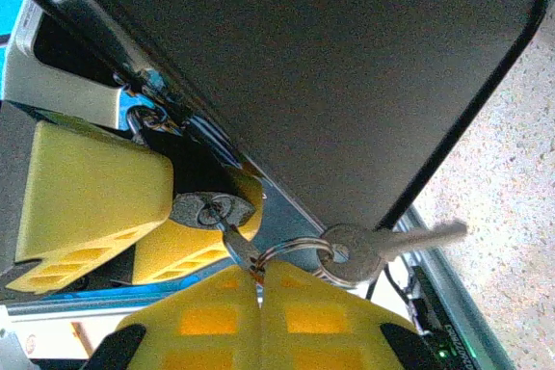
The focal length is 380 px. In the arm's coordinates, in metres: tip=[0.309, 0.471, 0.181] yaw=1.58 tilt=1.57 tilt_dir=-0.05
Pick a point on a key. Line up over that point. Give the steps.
Key: pixel (241, 247)
Spot straight below the gripper: (261, 282)
Offset right in the image ≈ -0.006 m
Offset up in the image ≈ -0.005 m (measured in the arm's xy plane; from this camera angle, the point appears above the landing spot)
Image right, in the arm's axes = (cos(yaw), sin(yaw)) = (cos(1.58), sin(1.58)) = (-0.009, 1.000)
Image up, in the arm's axes = (-sin(yaw), cos(yaw)) = (-1.000, -0.009)
Move = offset right * image right + offset up * image up = -0.006 * (-0.009, 1.000) + (-0.005) * (-1.000, -0.009) = (0.005, -0.006) m
New position = tip + move = (0.309, 0.471) + (0.005, -0.006) = (0.314, 0.465) m
Length of the move = sqrt(0.005^2 + (-0.006)^2) = 0.008 m
Lined up to begin with (within 0.02 m)? 0.008 < 0.02, so yes
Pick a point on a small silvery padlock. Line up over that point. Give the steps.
Small silvery padlock: pixel (204, 209)
Spot straight below the gripper: (261, 282)
Offset right in the image ≈ -0.012 m
Offset up in the image ≈ -0.014 m (measured in the arm's xy plane; from this camera angle, the point appears above the landing spot)
Image right, in the arm's axes = (cos(yaw), sin(yaw)) = (cos(1.58), sin(1.58)) = (-0.009, 1.000)
Image up, in the arm's axes = (-sin(yaw), cos(yaw)) = (-1.000, -0.009)
Move = offset right * image right + offset up * image up = -0.012 * (-0.009, 1.000) + (-0.014) * (-1.000, -0.009) = (0.014, -0.012) m
New position = tip + move = (0.309, 0.471) + (0.014, -0.012) = (0.323, 0.459) m
Length of the move = sqrt(0.014^2 + (-0.012)^2) = 0.018 m
Lined up to begin with (within 0.02 m)? 0.018 < 0.02, so yes
